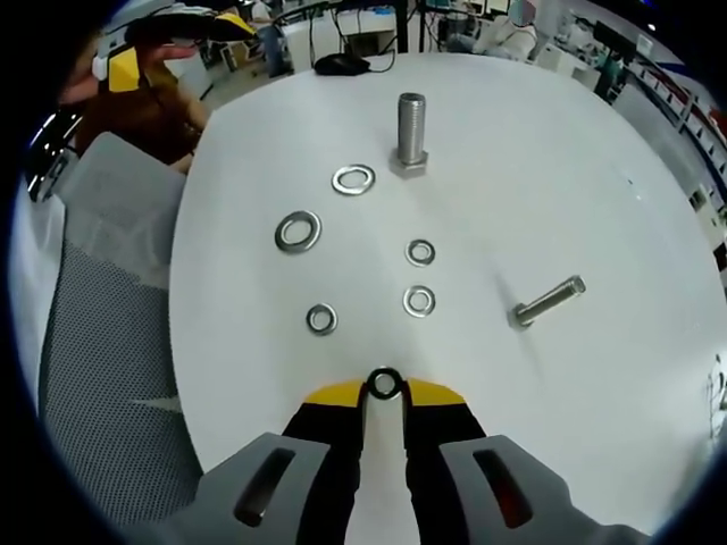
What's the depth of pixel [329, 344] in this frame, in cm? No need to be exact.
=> 14 cm
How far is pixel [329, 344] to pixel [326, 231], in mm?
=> 79 mm
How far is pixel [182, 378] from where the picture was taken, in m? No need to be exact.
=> 0.13 m
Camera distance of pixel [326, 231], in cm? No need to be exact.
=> 17 cm
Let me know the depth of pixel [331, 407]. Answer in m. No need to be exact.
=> 0.08 m
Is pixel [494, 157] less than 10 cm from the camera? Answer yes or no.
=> no
